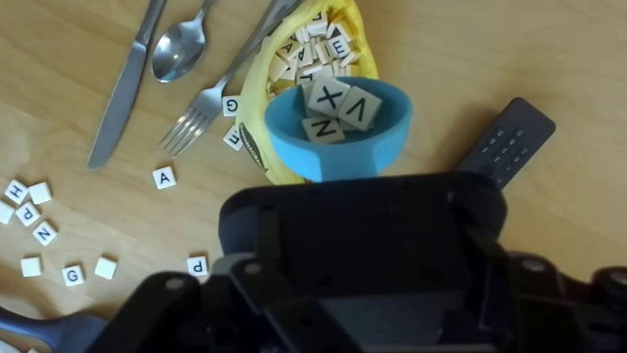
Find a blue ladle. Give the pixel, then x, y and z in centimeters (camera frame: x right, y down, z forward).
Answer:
(338, 163), at (1.0, -0.5, 20.0)

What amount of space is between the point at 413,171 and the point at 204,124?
0.20 metres

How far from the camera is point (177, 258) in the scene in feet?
1.62

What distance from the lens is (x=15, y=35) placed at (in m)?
0.47

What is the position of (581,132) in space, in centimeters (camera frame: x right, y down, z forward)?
(24.2, -4.0, 47.6)

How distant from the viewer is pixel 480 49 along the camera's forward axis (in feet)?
1.54

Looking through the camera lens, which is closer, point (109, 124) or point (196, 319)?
point (196, 319)

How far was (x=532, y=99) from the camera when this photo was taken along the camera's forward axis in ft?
1.55

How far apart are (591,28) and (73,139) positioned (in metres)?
0.49

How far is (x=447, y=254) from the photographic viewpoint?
0.486 feet

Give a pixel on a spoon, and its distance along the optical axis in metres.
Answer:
[180, 49], 0.456 metres

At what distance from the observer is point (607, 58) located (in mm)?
467

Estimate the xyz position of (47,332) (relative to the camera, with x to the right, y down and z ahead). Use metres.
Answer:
(-0.273, 0.160, 0.492)

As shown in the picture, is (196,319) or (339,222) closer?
(196,319)

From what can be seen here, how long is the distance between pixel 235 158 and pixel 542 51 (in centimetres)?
29.7

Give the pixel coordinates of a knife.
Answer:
[126, 81]

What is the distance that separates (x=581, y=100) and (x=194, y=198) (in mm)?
370

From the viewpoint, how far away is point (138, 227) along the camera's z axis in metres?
0.49

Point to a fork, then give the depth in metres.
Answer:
(207, 107), 0.475 metres

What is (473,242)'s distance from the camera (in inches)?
5.72

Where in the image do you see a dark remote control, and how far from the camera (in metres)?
(507, 141), 0.448 metres

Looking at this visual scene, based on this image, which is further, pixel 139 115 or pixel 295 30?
pixel 139 115

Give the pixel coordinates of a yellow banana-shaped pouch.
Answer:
[255,104]
